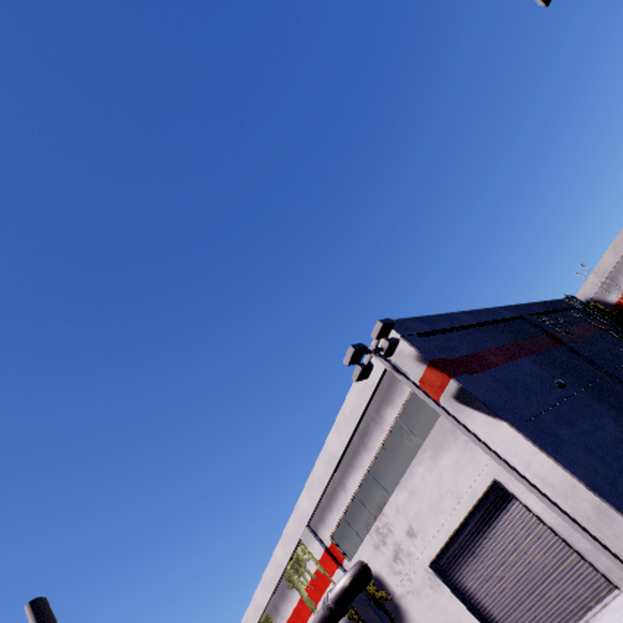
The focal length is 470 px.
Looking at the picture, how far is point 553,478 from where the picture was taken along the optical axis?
12.9 meters

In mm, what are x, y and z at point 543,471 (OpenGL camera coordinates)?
(7052, -4847, -13070)

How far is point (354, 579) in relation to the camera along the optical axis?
18.6 m

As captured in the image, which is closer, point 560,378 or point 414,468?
point 414,468

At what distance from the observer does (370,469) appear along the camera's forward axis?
1864cm

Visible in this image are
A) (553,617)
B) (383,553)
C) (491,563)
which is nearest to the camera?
(553,617)

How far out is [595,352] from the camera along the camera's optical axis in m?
23.8

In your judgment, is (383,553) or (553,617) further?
(383,553)

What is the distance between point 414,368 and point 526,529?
21.5ft

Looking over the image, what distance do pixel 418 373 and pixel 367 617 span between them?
11.6 meters

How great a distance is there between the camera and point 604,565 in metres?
12.0

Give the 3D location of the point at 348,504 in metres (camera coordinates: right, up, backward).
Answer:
(1.68, -8.57, -19.63)

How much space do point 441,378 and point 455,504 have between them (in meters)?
4.63

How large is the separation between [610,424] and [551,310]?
11.5m

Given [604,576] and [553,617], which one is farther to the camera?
[553,617]

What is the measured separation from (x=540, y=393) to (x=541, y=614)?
25.3 ft

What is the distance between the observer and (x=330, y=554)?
20352 millimetres

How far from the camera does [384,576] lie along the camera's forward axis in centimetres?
1821

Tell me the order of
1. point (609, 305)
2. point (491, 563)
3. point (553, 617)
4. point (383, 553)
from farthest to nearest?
point (609, 305) → point (383, 553) → point (491, 563) → point (553, 617)

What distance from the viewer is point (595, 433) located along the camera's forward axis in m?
15.7

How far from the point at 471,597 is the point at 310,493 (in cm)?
826

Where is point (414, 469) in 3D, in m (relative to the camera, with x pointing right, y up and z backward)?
(3.95, -6.04, -16.84)

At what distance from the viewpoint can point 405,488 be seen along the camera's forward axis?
17.2 metres
